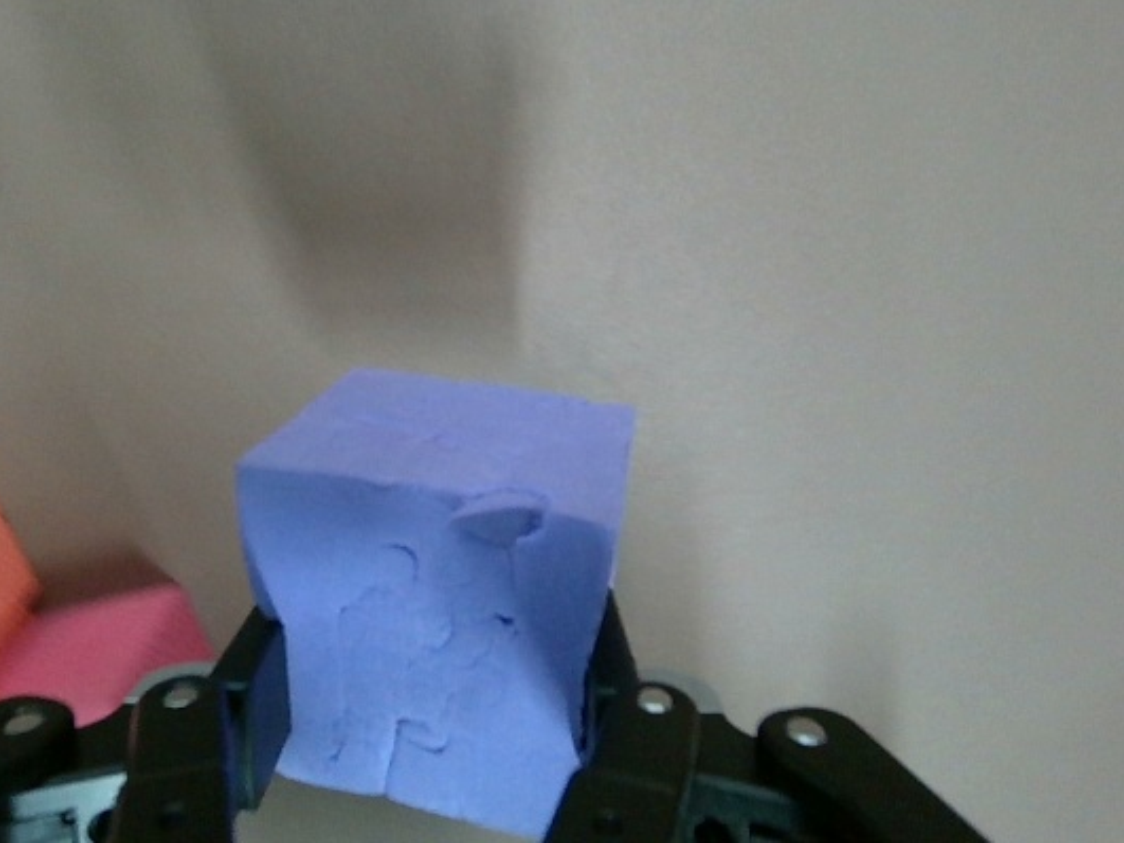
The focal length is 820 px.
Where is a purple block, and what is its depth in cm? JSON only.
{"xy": [430, 524], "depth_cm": 12.4}
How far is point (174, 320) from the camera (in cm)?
26.6
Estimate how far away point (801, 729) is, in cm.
10.7
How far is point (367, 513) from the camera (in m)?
0.125
